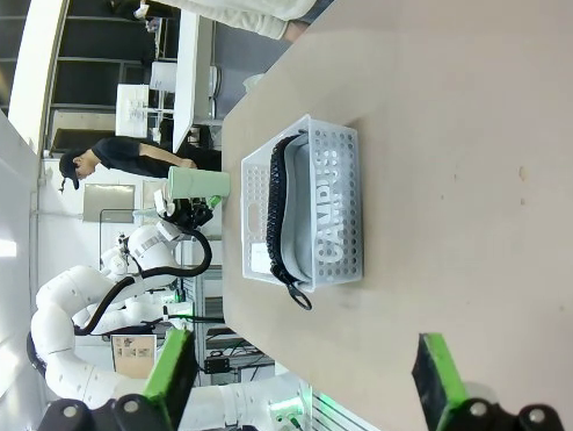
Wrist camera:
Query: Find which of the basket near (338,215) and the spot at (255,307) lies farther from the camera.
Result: spot at (255,307)
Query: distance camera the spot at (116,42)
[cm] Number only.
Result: 439.5
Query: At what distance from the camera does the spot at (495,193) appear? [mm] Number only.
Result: 322
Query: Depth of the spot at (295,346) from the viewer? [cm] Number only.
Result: 71.0
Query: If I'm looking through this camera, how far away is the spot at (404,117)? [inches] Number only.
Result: 17.2
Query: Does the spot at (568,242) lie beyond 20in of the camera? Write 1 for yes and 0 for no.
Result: 0
